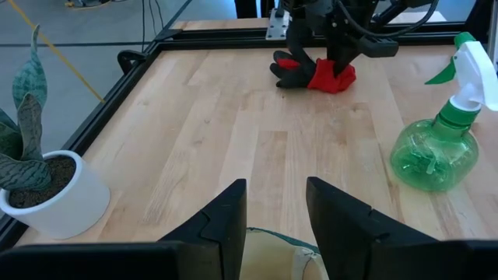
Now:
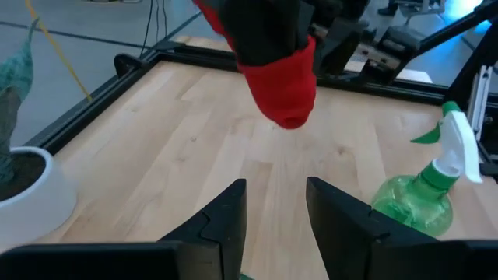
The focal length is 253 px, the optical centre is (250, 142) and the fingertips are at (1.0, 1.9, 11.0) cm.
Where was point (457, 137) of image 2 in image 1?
[473, 68]
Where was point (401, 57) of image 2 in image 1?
[406, 2]
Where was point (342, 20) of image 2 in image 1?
out of view
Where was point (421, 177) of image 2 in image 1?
[440, 118]
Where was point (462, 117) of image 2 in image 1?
[478, 46]
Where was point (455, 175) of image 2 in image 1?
[476, 108]
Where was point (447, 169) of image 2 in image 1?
[467, 104]
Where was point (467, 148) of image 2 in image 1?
[485, 79]
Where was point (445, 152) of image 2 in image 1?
[462, 87]
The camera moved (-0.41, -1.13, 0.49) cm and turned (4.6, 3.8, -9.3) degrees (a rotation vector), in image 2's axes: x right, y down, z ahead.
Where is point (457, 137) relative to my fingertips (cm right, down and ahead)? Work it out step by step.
In image 1: (473, 68)
Lens distortion: small
Without the rotation = (473, 68) rotated by (-4.6, -3.8, 9.3) degrees = (449, 126)
Shift in y = 126 - 137 = -11 px
Pixels from centre = 126 - 142 = -16 px
Depth = (focal length * move down - pixels from centre * move ahead) / shift = (253 * (-1.13) - (-16) * 0.49) / (-11) = (-285.89 - (-7.84)) / (-11) = -278.05 / (-11) = 25.3 cm
Right of the camera: about 20.9 cm
Down from the camera: about -0.5 cm
From the fingertips = (right, down, depth) - fingertips = (20.9, -0.5, 25.3) - (1.0, 1.9, 11.0) = (19.9, -2.4, 14.3) cm
Would closing now pinch that exact spot? no
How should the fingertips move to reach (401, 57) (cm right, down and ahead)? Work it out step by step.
In image 1: (406, 2)
Lens distortion: small
Without the rotation = (406, 2) rotated by (-4.6, -3.8, 9.3) degrees = (396, 55)
Shift in x = 396 - 401 = -5 px, too small to triangulate
Depth by eye: about 24.7 cm
Right of the camera: about 14.9 cm
Down from the camera: about -8.5 cm
From the fingertips = (right, down, depth) - fingertips = (14.9, -8.5, 24.7) - (1.0, 1.9, 11.0) = (13.9, -10.4, 13.7) cm
Would closing now pinch that exact spot? no
